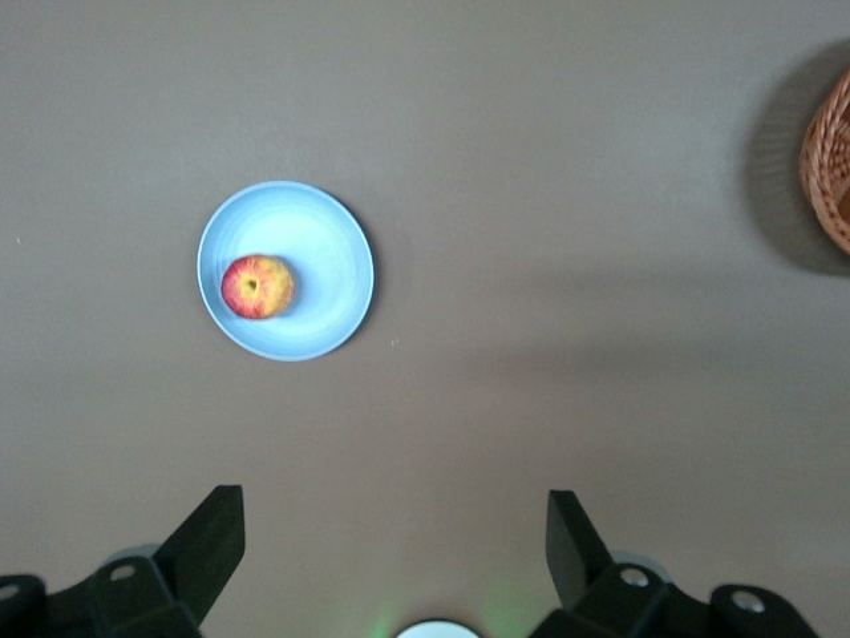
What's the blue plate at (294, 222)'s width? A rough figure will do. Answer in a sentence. I'd put it at 20 centimeters.
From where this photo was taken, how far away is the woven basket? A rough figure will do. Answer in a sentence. The woven basket sits about 50 centimeters away.
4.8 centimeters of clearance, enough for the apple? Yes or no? No
